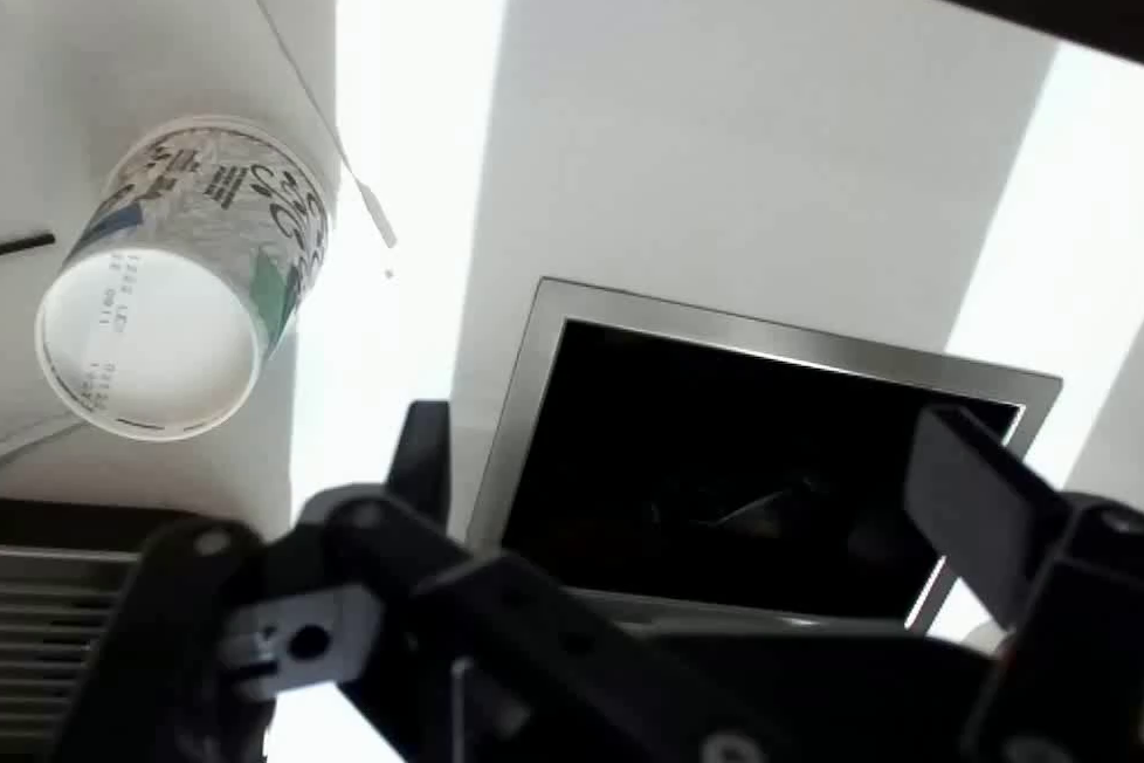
From this photo, how wide is the paper cup at x=197, y=258? Roughly is fine.
=> 63 mm
Which one is closer to the lens, the paper cup at x=197, y=258 or the thin black stick at x=40, y=240, in this image?
=> the paper cup
